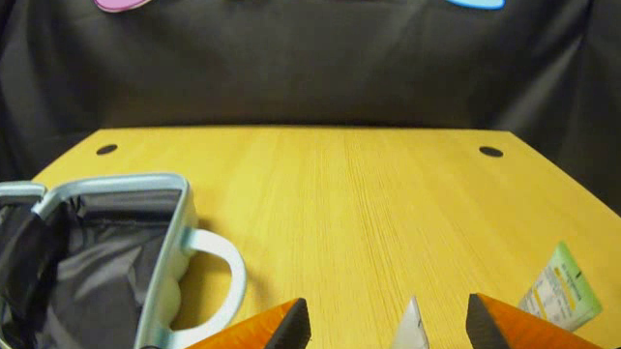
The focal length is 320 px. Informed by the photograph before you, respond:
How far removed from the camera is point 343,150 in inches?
21.31

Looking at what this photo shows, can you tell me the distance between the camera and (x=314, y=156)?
0.521 m

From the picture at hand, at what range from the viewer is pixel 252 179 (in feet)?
1.491

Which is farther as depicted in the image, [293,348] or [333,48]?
[333,48]

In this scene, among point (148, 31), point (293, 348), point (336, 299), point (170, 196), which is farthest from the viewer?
point (148, 31)

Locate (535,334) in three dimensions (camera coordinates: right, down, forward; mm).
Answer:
(80, 72, 80)

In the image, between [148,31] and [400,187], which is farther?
[148,31]

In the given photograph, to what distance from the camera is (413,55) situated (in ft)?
1.847

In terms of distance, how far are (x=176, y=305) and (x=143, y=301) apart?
2.09 inches

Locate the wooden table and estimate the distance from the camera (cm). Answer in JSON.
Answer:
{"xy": [392, 205], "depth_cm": 38.7}

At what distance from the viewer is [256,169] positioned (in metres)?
0.481

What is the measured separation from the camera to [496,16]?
49.3 cm

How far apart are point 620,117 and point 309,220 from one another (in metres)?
0.733

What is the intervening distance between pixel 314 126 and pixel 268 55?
0.197 metres

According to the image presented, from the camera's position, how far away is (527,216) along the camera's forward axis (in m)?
0.346

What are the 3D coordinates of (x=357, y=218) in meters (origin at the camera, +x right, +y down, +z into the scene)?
(0.055, 0.060, 0.367)

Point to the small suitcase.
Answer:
(110, 186)

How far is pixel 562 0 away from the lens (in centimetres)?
43.4

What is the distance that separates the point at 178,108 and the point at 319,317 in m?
0.591
